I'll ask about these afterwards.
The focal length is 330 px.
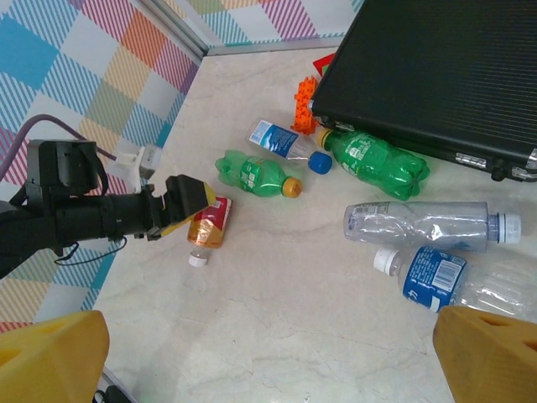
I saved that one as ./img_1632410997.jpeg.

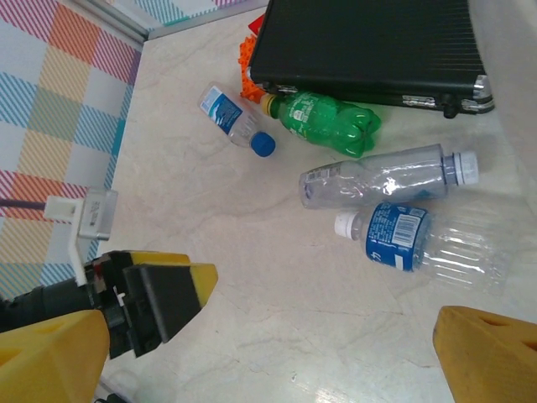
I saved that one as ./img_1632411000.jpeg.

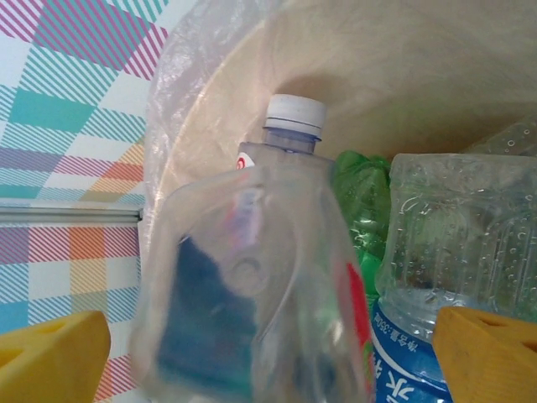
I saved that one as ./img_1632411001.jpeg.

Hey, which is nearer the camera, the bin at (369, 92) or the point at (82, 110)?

The bin at (369, 92), it seems.

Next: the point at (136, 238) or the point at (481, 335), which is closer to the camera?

Pretty sure it's the point at (481, 335).

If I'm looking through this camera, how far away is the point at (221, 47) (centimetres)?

The camera is 15.0 cm from the point at (221, 47).

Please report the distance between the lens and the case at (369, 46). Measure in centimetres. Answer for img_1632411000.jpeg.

35.3 cm from the camera.

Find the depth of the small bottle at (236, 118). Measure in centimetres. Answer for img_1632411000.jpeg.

It's 46.0 cm away.

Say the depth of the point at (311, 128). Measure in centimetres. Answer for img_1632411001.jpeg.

Depth: 17.6 cm.

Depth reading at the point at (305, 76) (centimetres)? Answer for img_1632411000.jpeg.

The camera is 39.5 cm from the point at (305, 76).

